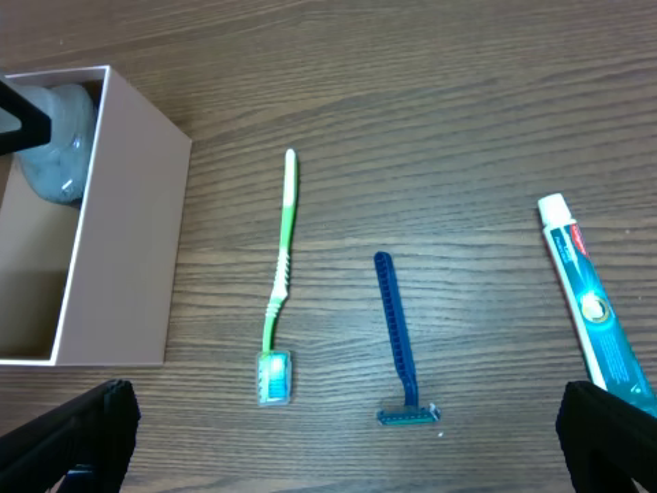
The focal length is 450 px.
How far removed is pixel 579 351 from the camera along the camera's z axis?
275mm

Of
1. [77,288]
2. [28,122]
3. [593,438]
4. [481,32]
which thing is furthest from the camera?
[481,32]

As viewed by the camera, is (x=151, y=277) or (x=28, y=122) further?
(x=151, y=277)

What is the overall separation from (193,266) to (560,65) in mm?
319

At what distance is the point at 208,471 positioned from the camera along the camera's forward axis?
1.012 ft

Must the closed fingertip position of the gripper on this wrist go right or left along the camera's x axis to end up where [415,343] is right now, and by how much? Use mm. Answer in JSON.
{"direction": "right", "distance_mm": 56}

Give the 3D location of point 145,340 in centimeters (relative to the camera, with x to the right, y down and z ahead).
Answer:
(-12.8, 6.6, 31.6)

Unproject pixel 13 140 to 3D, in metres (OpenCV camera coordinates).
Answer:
(-0.157, -0.053, 0.224)

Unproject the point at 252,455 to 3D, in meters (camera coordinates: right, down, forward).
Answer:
(-0.052, 0.143, 0.304)

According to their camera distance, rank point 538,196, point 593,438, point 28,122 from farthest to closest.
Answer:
point 538,196, point 28,122, point 593,438

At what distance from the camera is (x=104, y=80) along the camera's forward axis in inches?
11.07

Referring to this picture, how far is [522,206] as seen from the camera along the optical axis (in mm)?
306

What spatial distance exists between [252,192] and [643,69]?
11.97 inches

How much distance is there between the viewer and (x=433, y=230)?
31.6cm

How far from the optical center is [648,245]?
0.924 feet

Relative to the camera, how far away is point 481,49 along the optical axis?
34.3cm

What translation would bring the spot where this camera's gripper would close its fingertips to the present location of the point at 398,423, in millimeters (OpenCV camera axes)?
(43, 80, 192)

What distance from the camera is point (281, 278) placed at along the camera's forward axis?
32.2cm

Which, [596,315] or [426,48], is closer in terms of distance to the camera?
[596,315]

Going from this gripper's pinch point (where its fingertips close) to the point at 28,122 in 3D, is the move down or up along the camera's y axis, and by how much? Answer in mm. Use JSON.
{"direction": "up", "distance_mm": 98}

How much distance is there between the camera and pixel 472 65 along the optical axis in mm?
342

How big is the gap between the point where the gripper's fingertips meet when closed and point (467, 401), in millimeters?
217

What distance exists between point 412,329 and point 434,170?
0.385 ft

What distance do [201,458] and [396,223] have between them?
21.5cm

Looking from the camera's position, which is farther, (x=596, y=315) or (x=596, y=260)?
(x=596, y=260)

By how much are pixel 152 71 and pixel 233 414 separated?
311 mm

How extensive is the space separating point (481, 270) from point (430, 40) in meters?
0.19
